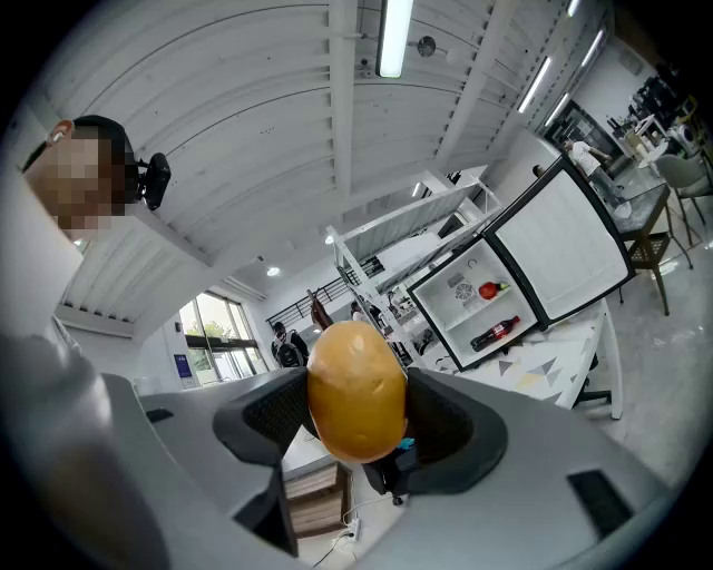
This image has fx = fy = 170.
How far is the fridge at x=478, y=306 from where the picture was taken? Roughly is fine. 66 centimeters
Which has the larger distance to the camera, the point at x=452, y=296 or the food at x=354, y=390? the point at x=452, y=296
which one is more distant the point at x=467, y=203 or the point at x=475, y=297 the point at x=467, y=203
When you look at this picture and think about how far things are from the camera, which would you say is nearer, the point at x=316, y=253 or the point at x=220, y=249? the point at x=220, y=249
